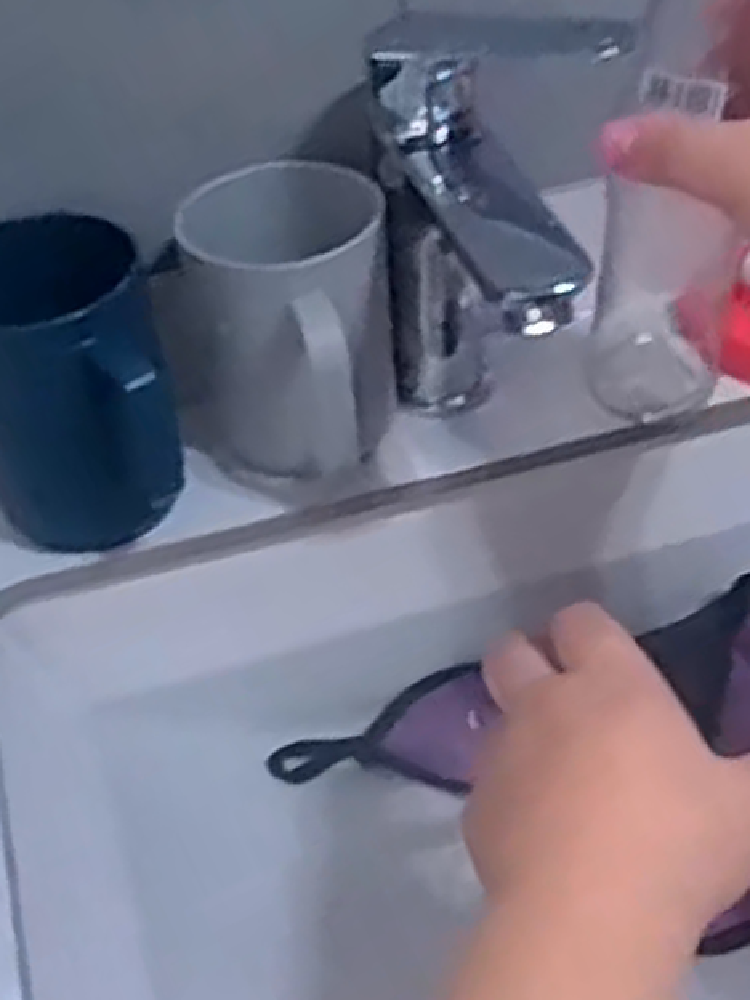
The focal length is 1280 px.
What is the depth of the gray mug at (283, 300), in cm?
53.8
